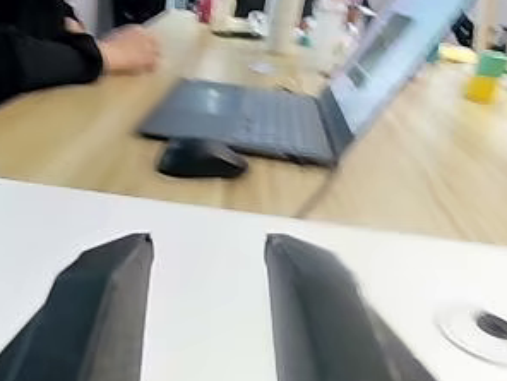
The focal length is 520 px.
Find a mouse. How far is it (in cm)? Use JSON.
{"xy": [185, 158], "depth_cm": 52.9}
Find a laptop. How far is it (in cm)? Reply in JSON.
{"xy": [273, 124], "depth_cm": 70.0}
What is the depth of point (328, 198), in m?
0.52
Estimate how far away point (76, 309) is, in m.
0.07
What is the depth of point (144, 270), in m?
0.09
